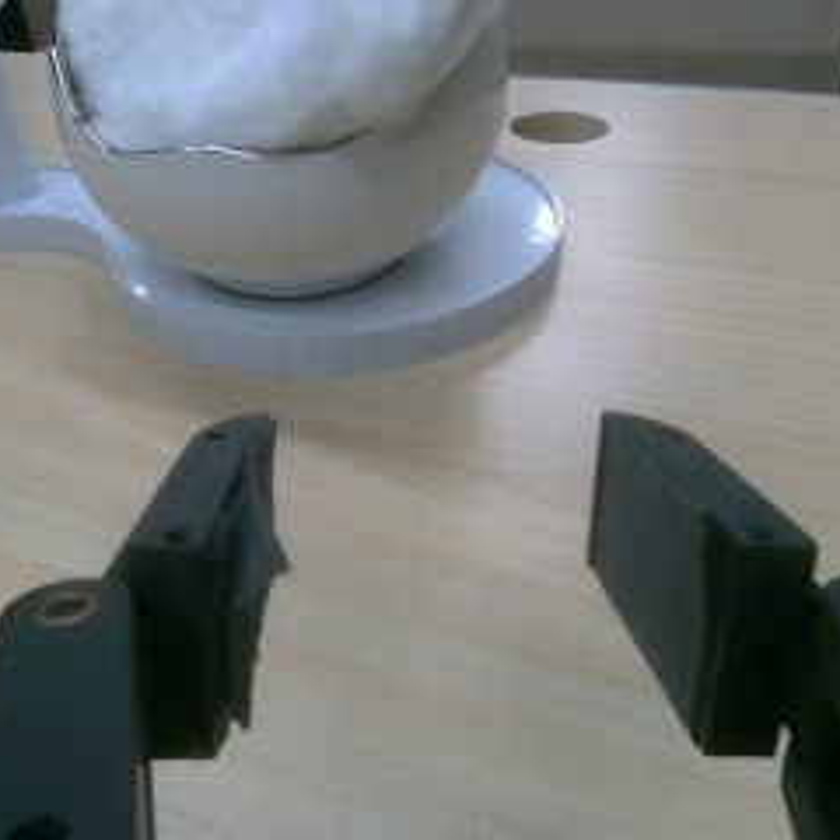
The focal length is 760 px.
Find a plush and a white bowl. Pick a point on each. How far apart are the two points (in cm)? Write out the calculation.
Plush: at (239, 75), depth ≈ 18.2 cm
White bowl: at (288, 222), depth ≈ 19.7 cm
Difference across the image ≈ 3.3 cm
Depth difference = 19.7 - 18.2 = 1.5 cm
Straight-line distance = sqrt(difference across the image^2 + depth difference^2) = sqrt(3.3^2 + 1.5^2) = 3.6 cm
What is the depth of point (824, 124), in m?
0.37
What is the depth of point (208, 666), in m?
0.07
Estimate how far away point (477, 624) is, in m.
0.16
